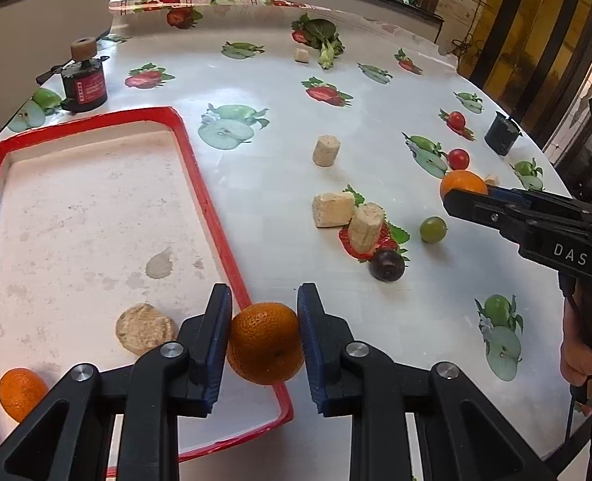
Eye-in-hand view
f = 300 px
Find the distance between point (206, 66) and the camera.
40.1cm.
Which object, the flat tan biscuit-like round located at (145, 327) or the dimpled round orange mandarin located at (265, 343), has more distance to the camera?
Farther: the flat tan biscuit-like round
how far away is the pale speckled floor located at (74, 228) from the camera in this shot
Its depth is about 19.6cm.
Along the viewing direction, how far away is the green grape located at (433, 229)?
Close to 27.0cm.
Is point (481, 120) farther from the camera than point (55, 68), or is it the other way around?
Point (55, 68) is the farther one.
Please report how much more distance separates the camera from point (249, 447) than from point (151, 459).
Roughly 10.7cm.
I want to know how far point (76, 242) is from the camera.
Depth: 19.1cm.
